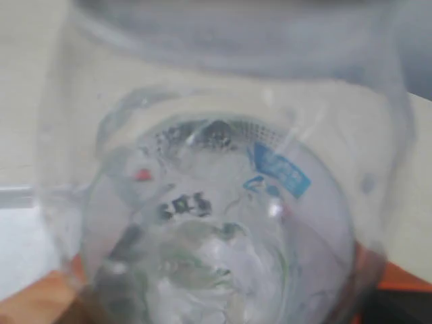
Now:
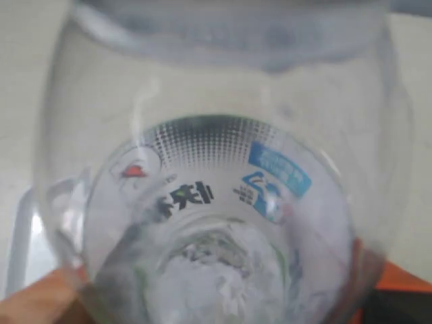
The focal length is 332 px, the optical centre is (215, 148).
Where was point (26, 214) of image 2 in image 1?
out of view
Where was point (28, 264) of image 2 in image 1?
out of view
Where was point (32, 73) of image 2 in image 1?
out of view
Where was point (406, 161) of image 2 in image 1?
[386, 232]
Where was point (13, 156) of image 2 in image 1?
out of view
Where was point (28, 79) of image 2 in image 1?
out of view
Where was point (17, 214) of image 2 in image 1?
out of view
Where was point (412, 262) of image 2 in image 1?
out of view
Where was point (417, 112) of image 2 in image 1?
[397, 183]
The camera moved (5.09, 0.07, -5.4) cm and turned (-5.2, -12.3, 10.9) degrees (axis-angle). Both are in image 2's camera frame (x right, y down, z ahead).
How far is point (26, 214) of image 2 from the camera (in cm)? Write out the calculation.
In image 1: out of view, so can't triangulate
Depth by eye: about 37.1 cm
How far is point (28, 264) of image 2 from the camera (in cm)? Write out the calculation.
In image 1: out of view, so can't triangulate
Depth by eye: about 34.1 cm
